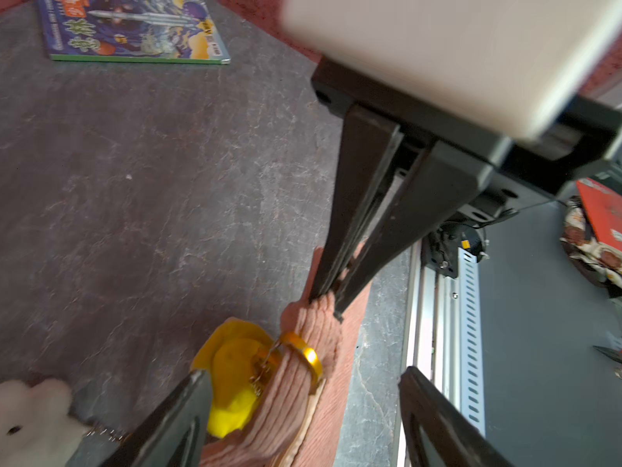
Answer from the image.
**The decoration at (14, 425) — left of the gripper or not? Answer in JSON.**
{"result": true}

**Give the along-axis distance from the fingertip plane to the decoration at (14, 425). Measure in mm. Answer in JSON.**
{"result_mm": 60}

